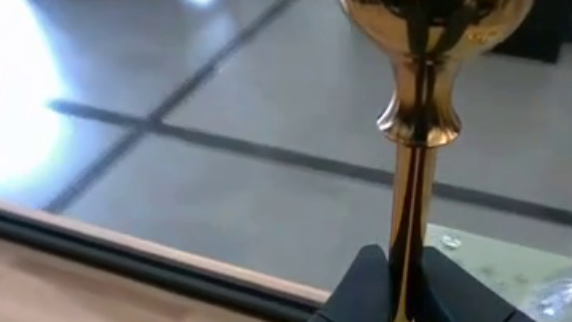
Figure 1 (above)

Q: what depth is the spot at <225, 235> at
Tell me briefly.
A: Roughly 1.67 m from the viewpoint.
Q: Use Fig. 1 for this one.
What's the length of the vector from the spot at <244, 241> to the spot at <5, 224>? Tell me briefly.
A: Roughly 1.16 m.
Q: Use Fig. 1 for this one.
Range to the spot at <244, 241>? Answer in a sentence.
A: The camera is 1.64 m from the spot at <244, 241>.
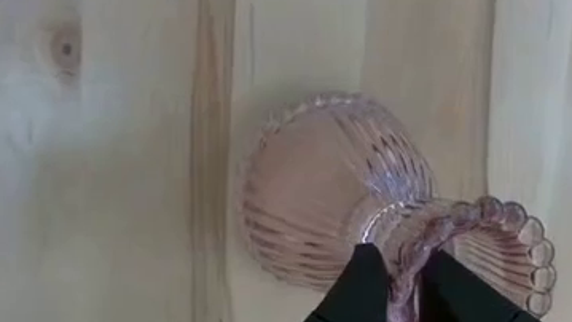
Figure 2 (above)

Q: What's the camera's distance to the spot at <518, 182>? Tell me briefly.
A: About 0.20 m from the camera.
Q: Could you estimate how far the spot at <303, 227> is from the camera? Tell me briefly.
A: Maybe 0.15 m.
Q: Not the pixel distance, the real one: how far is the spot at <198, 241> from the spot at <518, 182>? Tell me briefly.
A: Straight line: 0.12 m.
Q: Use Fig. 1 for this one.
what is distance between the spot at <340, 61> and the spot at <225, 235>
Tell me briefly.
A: About 1.15 m apart.
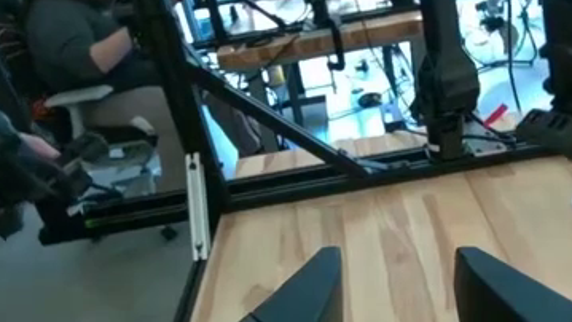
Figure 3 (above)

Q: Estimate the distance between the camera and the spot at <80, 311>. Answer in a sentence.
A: It's about 2.14 m away.
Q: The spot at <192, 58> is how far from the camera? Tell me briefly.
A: 0.71 m.
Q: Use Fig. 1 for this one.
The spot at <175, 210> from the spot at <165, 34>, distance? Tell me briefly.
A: Just about 1.31 m.
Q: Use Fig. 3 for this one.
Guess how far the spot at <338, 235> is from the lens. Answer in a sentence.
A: It's 0.69 m away.
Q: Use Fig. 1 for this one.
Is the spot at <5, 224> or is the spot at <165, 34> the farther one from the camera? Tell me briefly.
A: The spot at <165, 34>, by depth.
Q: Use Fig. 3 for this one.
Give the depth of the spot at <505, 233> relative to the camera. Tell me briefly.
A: Depth: 0.61 m.
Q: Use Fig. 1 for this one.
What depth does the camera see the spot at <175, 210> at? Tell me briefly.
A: 1.77 m from the camera.
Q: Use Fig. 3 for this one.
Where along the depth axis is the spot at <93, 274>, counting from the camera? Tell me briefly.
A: Roughly 2.36 m from the viewpoint.
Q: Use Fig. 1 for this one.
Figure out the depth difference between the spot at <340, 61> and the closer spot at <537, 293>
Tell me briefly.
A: Close to 2.23 m.
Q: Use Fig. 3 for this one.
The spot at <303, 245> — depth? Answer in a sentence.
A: The depth is 0.69 m.
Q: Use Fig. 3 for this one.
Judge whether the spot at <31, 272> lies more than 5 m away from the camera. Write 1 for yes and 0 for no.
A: 0
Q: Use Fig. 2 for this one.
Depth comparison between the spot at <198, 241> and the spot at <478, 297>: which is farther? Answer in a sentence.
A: The more distant is the spot at <198, 241>.
